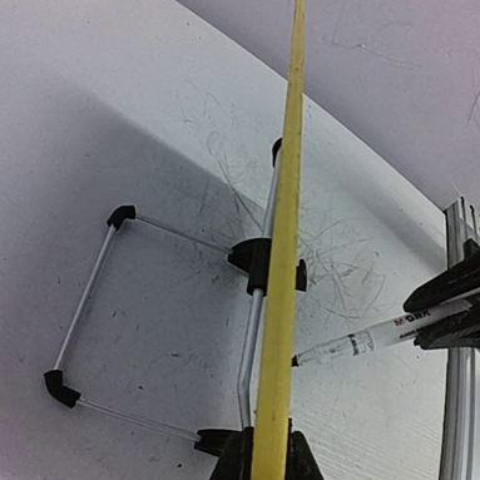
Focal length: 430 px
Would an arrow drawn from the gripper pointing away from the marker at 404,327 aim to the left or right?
Left.
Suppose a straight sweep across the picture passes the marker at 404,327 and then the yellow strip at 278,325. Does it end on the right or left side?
Left.
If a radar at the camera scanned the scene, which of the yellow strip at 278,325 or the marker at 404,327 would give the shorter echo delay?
The yellow strip.
